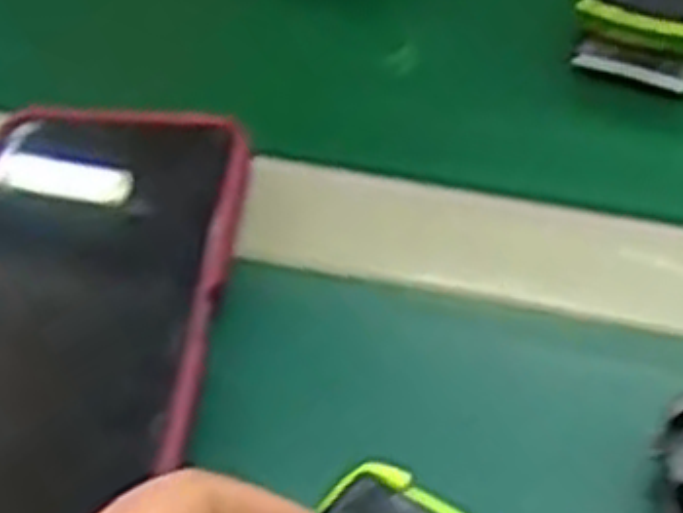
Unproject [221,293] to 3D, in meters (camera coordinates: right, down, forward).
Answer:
(-0.035, 0.011, 0.418)

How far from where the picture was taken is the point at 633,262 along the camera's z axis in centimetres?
41.2

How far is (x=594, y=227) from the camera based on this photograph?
42.2 centimetres

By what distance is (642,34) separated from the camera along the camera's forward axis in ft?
1.484

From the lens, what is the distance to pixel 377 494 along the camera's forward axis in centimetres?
31.2

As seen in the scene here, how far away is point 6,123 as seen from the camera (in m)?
0.448

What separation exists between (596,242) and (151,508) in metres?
0.171

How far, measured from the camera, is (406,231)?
43.4cm

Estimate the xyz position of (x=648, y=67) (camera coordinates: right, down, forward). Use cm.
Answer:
(10.2, -6.3, 45.8)

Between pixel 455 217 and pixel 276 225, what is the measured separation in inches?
2.19

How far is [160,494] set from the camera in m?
0.315

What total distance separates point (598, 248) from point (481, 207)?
0.041 m

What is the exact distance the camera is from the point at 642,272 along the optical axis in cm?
41.0

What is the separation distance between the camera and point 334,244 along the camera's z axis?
437 millimetres

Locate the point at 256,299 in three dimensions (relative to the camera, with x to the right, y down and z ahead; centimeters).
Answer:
(-2.5, 1.3, 42.3)
